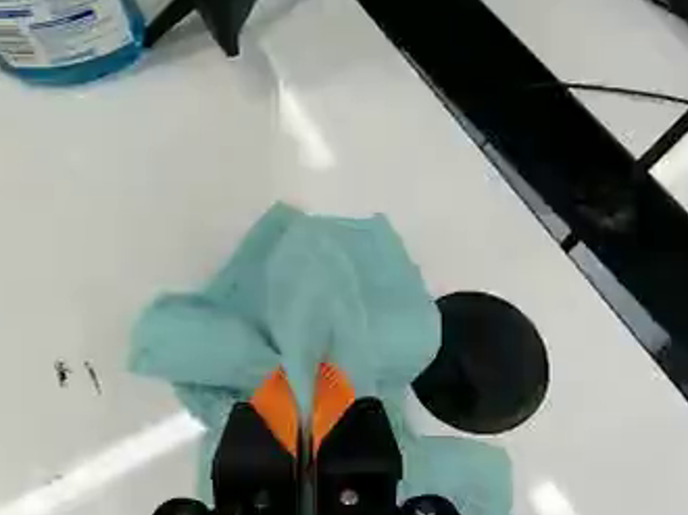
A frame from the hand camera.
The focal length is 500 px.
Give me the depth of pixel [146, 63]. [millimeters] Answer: 395mm
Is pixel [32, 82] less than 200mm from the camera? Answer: no
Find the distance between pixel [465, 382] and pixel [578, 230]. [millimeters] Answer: 152mm
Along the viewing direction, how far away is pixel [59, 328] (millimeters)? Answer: 301mm
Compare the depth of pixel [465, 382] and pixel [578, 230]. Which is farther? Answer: pixel [578, 230]
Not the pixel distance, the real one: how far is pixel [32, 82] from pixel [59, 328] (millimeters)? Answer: 200mm
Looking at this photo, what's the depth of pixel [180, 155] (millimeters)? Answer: 361mm
